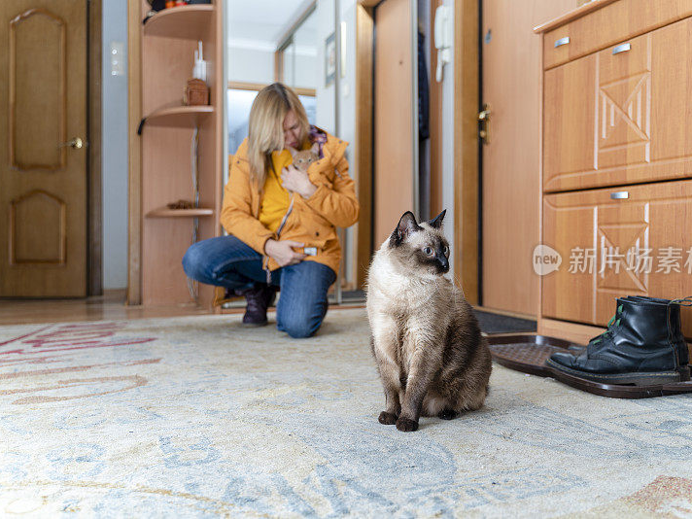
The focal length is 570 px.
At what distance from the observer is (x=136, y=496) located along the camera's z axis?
856 millimetres

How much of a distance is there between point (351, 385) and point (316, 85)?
7.96ft

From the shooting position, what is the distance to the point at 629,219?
5.91 feet

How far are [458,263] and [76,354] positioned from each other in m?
2.24

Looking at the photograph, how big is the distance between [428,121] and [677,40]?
2385mm

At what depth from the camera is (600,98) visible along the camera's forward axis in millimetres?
1913

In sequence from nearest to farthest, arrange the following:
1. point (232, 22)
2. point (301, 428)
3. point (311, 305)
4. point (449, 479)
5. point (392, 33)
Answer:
1. point (449, 479)
2. point (301, 428)
3. point (311, 305)
4. point (232, 22)
5. point (392, 33)

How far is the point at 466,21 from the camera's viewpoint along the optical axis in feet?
11.5

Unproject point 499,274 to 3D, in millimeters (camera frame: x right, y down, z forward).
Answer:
(912, 90, 3385)

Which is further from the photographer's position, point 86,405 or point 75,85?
point 75,85

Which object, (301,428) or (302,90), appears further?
(302,90)

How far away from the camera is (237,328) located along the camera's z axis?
272cm

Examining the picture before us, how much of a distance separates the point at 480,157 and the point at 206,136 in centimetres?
171

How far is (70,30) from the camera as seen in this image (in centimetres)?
455

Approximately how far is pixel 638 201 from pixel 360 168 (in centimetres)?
291

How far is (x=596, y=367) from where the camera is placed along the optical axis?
153 centimetres

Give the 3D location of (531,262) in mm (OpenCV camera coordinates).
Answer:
(1012, 19, 3102)

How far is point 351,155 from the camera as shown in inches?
175

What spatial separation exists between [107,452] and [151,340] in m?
1.33

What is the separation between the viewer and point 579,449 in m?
1.05

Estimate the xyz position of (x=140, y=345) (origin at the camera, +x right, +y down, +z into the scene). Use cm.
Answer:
(-79, 33, 222)

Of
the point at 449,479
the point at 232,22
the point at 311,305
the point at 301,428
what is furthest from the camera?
the point at 232,22

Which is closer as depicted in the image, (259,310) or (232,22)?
(259,310)
